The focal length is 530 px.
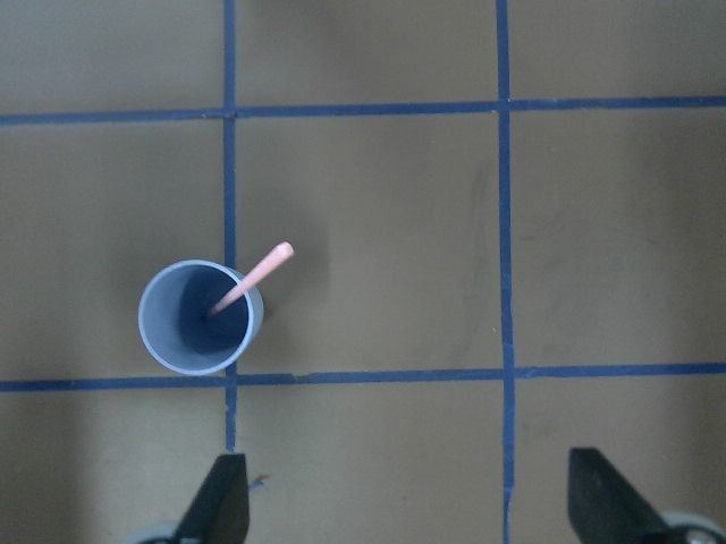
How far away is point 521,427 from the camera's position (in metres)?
0.47

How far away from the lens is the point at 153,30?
0.47 meters

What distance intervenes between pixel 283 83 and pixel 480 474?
38.8cm

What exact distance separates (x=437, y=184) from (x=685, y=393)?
290mm

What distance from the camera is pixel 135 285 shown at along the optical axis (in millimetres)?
467

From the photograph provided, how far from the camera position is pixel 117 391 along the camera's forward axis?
1.535ft

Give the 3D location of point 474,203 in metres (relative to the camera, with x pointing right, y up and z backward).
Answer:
(0.097, 0.061, -0.467)

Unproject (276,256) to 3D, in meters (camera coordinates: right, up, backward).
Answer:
(-0.061, 0.011, -0.360)

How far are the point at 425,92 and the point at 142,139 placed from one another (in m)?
0.25

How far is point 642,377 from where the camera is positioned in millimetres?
468

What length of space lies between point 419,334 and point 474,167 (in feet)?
0.51

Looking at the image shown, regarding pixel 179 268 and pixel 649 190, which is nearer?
pixel 179 268

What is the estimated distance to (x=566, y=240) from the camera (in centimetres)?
46.7

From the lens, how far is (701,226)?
46.7 cm

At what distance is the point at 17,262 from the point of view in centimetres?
46.7

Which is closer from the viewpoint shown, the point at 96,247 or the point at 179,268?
the point at 179,268

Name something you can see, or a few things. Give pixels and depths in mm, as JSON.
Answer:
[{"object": "cup", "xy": [202, 321], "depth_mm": 465}]
